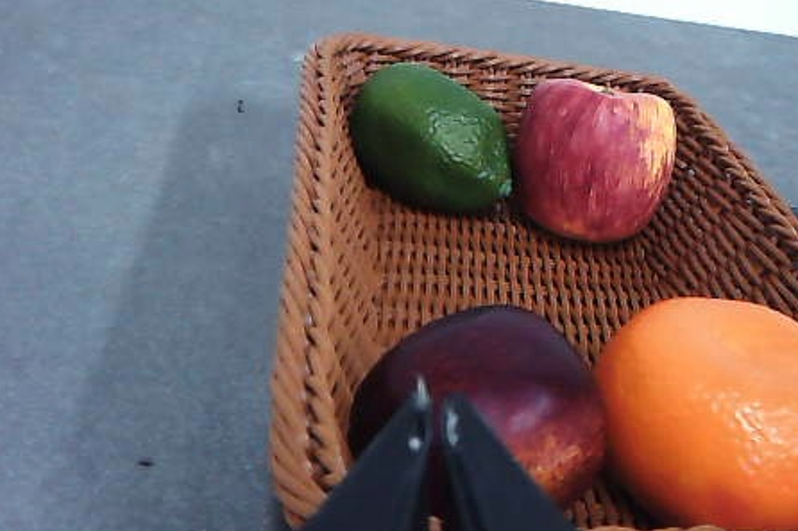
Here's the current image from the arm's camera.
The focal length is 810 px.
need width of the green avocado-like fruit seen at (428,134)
Something like 8.1 centimetres.
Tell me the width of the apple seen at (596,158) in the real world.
Around 6.8 centimetres, I'd say.
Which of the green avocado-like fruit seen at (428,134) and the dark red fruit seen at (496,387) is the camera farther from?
The green avocado-like fruit, it's more distant.
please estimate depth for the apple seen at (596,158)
Close to 33.8 centimetres.
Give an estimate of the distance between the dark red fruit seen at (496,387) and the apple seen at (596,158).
I get 15.9 centimetres.
